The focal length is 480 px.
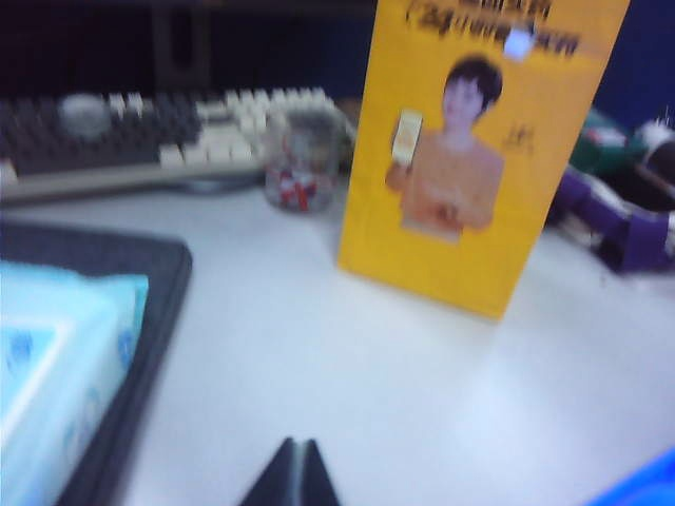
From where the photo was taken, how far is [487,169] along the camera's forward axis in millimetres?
343

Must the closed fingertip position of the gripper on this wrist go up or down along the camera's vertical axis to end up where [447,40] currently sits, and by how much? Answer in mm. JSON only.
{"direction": "up", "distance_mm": 178}

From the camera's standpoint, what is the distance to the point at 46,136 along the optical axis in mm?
459

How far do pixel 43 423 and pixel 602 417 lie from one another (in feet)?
1.093

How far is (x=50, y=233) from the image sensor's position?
371 mm

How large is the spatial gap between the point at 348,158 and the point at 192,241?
9.01 inches

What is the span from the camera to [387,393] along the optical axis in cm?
32.3

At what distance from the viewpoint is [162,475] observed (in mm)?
256

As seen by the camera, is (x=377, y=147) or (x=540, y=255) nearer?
(x=377, y=147)

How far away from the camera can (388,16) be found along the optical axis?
1.048ft

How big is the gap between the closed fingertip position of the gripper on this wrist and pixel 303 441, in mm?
204

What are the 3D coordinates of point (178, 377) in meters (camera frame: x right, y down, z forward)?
(-0.108, 0.080, 0.309)

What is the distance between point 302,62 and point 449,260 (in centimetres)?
41.8

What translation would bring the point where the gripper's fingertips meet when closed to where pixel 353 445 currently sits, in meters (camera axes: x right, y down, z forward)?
(0.014, 0.077, 0.193)

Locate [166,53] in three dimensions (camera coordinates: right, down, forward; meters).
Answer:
(-0.205, -0.229, 0.549)

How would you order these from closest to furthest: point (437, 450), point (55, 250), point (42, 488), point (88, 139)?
1. point (42, 488)
2. point (437, 450)
3. point (55, 250)
4. point (88, 139)

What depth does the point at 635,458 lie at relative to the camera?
30.8cm

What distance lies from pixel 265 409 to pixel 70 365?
11.7cm

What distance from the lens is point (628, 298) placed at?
1.495ft

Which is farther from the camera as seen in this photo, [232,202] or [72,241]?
[232,202]

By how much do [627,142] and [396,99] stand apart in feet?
1.109

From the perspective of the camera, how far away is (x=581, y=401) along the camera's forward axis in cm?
34.2

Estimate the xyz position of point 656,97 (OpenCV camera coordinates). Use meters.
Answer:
(0.474, -0.240, 0.735)

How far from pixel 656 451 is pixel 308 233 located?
0.324m

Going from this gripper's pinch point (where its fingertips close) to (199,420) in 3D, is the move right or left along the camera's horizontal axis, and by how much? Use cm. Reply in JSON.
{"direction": "left", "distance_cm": 7.8}

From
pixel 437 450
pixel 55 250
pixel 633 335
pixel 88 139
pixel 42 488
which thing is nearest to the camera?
pixel 42 488

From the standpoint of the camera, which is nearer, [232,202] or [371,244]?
[371,244]
